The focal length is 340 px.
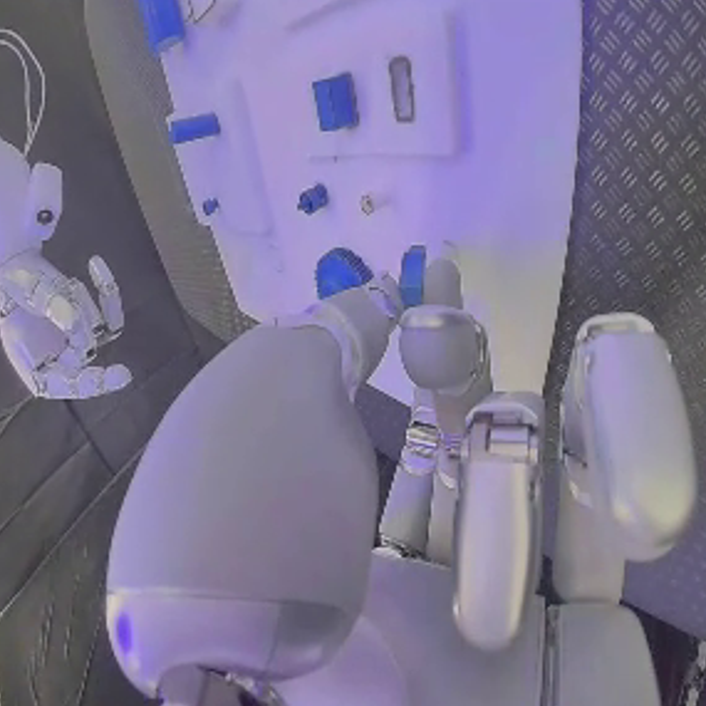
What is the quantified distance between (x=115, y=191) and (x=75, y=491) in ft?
2.847

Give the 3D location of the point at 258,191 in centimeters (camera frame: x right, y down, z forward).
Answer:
(-7.7, -10.5, 25.6)

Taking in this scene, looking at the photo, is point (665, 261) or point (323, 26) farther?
point (323, 26)

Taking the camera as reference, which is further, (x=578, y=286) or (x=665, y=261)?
(x=578, y=286)

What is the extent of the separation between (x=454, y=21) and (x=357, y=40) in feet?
0.159

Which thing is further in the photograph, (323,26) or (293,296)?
(293,296)

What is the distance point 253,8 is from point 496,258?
0.638ft

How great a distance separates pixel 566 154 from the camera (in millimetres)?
106

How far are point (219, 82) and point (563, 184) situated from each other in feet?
0.845

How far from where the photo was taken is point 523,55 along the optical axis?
9.8cm

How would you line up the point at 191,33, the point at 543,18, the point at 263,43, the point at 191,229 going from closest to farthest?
the point at 543,18
the point at 263,43
the point at 191,33
the point at 191,229

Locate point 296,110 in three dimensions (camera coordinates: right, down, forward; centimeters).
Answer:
(-3.7, -12.2, 19.0)

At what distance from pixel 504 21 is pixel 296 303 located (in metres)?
0.257

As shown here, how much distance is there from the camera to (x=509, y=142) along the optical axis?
120mm

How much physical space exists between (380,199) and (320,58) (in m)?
0.072

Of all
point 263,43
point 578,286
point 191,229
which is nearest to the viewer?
point 578,286

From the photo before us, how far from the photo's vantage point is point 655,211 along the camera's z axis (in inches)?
3.66

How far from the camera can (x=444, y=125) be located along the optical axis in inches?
5.07

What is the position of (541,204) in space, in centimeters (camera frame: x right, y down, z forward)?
(7.9, -5.1, 12.3)

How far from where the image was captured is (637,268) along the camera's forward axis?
0.352 feet

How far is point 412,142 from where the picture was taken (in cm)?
14.4

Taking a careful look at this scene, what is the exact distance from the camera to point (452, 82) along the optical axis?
0.118 meters

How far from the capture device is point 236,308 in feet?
1.531
